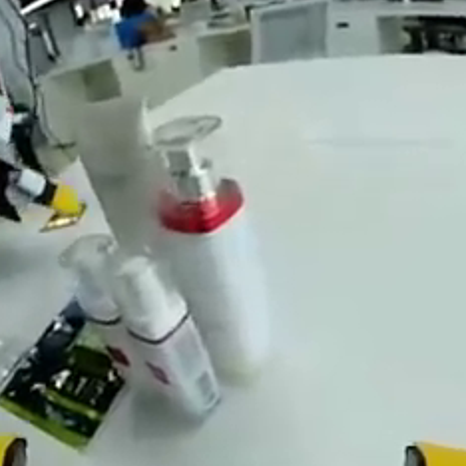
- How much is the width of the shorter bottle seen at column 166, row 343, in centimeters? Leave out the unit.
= 3.5
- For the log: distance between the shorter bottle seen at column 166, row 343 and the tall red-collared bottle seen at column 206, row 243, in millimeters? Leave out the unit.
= 55
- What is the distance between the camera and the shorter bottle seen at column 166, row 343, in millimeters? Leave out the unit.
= 210
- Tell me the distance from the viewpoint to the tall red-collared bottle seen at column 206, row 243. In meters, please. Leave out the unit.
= 0.209
